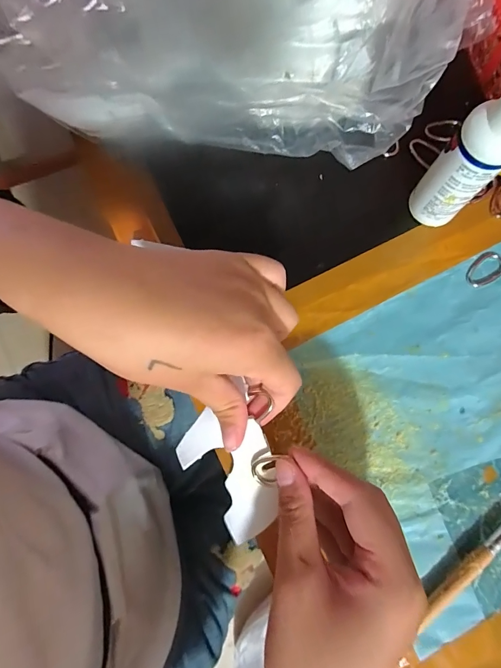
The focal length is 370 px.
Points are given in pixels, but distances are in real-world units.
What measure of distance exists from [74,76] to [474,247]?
1.108 ft

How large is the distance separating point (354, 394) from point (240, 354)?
131mm

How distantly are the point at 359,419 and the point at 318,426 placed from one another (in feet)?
0.099

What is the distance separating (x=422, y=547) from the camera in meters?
0.246

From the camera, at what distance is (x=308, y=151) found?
283 millimetres

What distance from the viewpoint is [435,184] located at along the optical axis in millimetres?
254

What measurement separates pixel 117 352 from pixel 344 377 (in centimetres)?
16.8

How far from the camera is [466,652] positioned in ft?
0.764

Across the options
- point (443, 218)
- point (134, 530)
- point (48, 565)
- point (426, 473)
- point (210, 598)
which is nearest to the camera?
point (48, 565)

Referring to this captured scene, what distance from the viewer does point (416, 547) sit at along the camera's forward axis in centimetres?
24.6

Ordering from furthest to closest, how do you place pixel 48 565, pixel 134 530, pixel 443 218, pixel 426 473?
pixel 134 530, pixel 443 218, pixel 426 473, pixel 48 565

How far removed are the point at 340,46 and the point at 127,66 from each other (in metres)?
0.158

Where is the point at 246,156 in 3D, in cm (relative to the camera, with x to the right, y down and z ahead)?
(-0.2, -15.0, 31.7)

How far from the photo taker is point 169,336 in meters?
0.162

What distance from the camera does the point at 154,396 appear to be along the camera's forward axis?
0.385 metres

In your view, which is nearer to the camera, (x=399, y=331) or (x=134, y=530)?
(x=399, y=331)

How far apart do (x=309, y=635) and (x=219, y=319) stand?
0.142 metres

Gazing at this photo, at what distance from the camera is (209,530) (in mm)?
404

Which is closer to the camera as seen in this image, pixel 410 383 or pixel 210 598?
pixel 410 383

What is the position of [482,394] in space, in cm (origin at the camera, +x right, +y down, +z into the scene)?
(17.2, 4.5, 26.5)

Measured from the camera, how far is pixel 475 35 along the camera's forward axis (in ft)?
0.794

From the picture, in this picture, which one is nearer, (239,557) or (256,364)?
(256,364)

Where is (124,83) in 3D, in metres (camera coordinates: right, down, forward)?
(-0.095, -0.191, 0.293)
